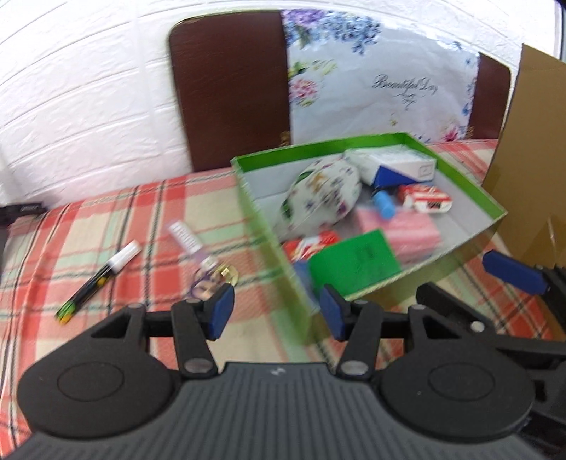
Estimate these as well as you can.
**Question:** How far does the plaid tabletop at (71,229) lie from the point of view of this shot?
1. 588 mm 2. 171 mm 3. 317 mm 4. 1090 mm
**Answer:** 3

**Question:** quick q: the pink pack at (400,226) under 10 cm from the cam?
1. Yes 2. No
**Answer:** 2

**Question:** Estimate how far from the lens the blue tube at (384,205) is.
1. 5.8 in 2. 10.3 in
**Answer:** 2

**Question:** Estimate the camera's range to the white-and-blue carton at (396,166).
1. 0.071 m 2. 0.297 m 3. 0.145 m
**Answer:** 2

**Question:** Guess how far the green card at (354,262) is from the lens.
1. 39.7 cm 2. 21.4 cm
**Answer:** 2

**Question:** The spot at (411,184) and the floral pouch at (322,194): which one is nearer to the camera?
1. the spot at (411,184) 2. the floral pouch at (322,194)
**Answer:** 2

